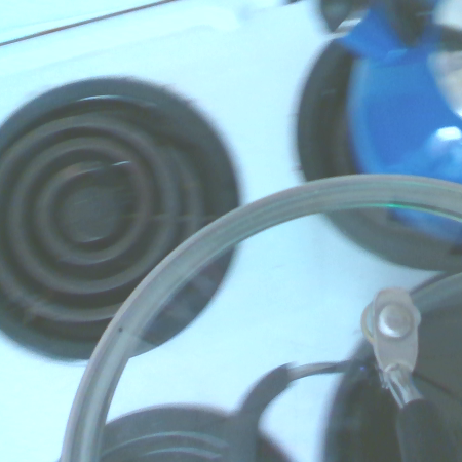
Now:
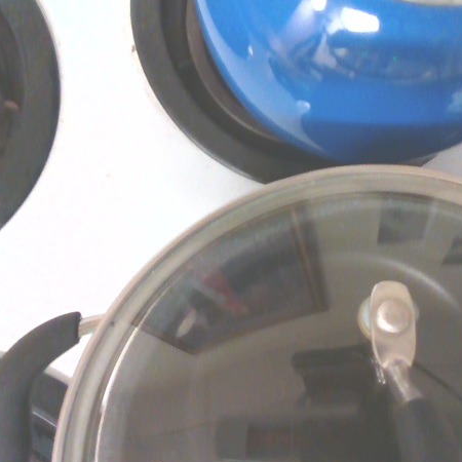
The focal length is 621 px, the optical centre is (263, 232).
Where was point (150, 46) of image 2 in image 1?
[308, 167]
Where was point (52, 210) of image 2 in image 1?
[242, 294]
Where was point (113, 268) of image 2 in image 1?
[289, 336]
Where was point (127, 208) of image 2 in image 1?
[297, 289]
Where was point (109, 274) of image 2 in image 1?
[286, 341]
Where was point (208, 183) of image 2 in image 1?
[358, 266]
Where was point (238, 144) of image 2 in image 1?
[380, 235]
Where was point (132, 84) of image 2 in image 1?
hidden
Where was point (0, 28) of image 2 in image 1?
[200, 162]
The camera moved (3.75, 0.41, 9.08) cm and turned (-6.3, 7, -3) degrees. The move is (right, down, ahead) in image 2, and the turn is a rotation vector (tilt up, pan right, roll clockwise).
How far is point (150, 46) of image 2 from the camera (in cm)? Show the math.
In image 1: (308, 167)
Lens distortion: small
With the camera's turn undone = (308, 167) rotated by (6.3, -7, 3) degrees = (237, 98)
Parallax in x = 237 - 150 = 87 px
Pixels from centre = 237 - 263 = -26 px
Depth = (focal length · move right - pixels from centre · move ahead) / parallax = (621 · 3.75 - (-26) · 9.08) / 87 = (2328.75 - (-236.08)) / 87 = 2564.83 / 87 = 29.5 cm
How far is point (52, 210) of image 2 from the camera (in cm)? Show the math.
In image 1: (242, 294)
Lens distortion: small
With the camera's turn undone = (242, 294) rotated by (6.3, -7, 3) degrees = (164, 223)
Parallax in x = 164 - 52 = 112 px
Pixels from centre = 164 - 263 = -99 px
Depth = (focal length · move right - pixels from centre · move ahead) / parallax = (621 · 3.75 - (-99) · 9.08) / 112 = (2328.75 - (-898.92)) / 112 = 3227.67 / 112 = 28.8 cm
